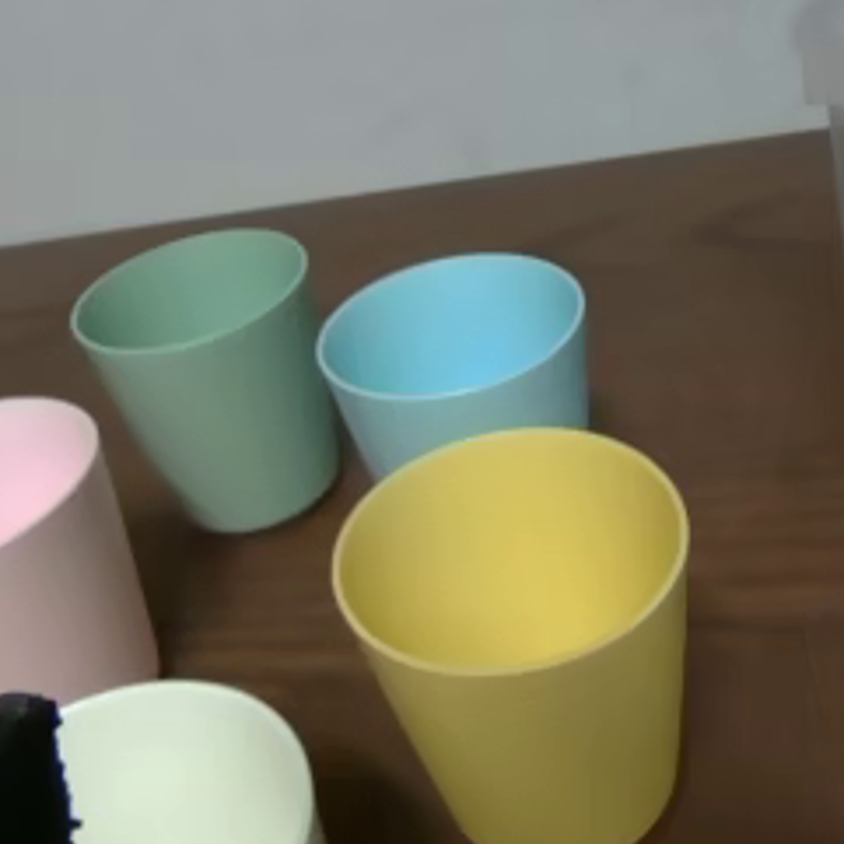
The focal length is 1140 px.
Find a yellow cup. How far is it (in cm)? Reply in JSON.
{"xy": [513, 551], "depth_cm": 28.4}
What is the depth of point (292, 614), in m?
0.352
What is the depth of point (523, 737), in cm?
22.9
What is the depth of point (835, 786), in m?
0.276
